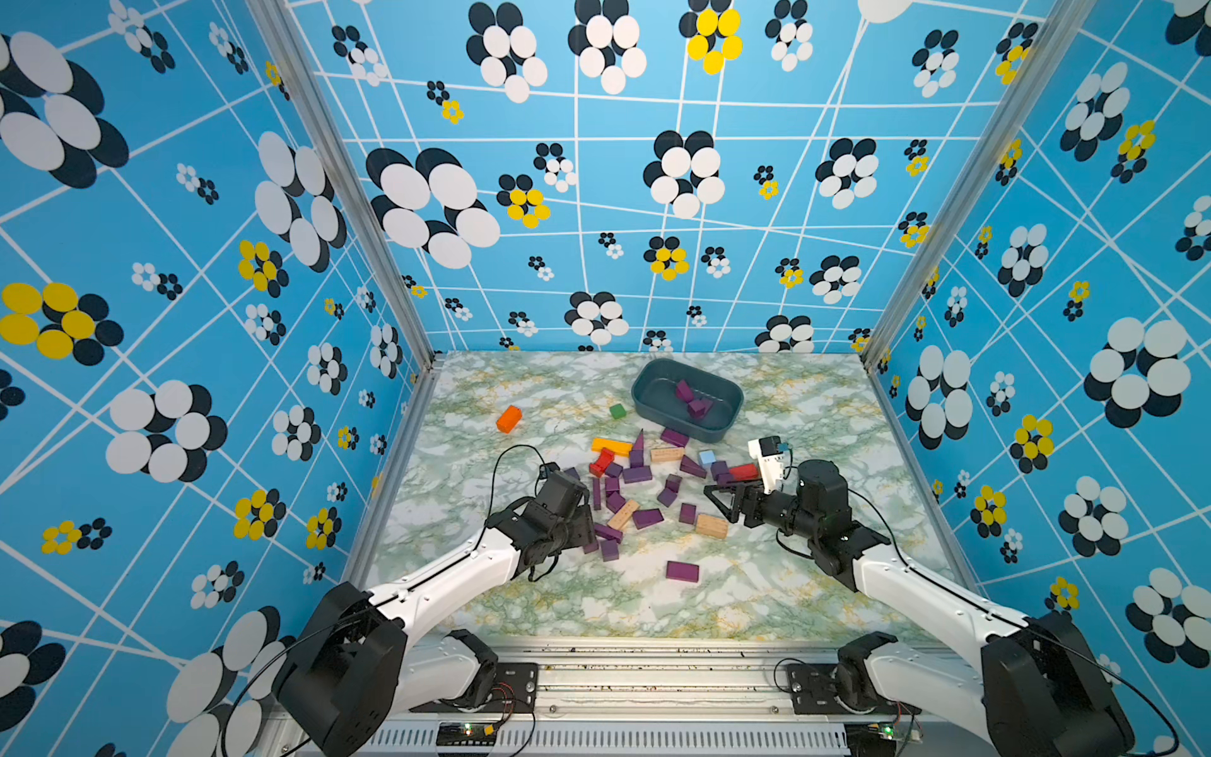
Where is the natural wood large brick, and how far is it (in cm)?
(706, 525), 90.5 cm
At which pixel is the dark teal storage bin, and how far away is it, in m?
(694, 405), 1.084 m
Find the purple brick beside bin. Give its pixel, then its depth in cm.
(670, 436), 105.8 cm
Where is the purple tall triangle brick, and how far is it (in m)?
(637, 462), 1.012 m
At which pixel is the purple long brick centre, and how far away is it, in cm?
(643, 518), 93.7 cm
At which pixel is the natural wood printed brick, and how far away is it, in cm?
(660, 455), 102.5 cm
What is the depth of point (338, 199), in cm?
89.0
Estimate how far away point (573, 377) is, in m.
1.192
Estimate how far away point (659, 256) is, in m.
1.047
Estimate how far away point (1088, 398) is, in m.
0.687
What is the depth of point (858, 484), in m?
0.989
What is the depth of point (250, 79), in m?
0.695
